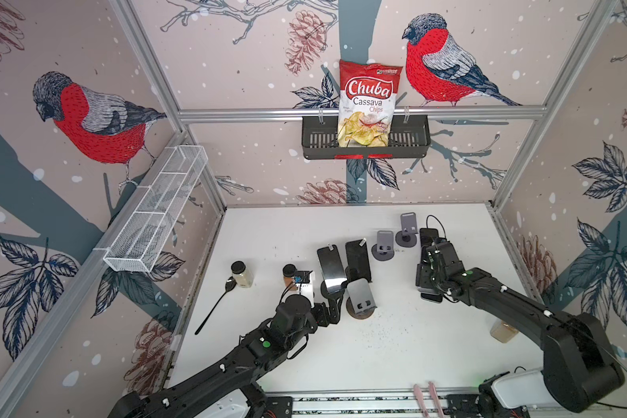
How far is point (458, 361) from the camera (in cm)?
83.7
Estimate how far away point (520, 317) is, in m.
0.515
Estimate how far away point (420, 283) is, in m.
0.819
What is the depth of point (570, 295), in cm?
87.5
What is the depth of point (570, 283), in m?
0.871
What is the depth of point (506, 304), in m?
0.540
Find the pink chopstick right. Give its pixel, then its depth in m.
(432, 389), 0.795 m
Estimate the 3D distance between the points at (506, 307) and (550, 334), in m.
0.095
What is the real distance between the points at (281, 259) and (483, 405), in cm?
74.5
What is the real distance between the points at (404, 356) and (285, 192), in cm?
78.7
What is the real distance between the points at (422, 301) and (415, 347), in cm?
15.4
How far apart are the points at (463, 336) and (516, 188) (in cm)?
65.8
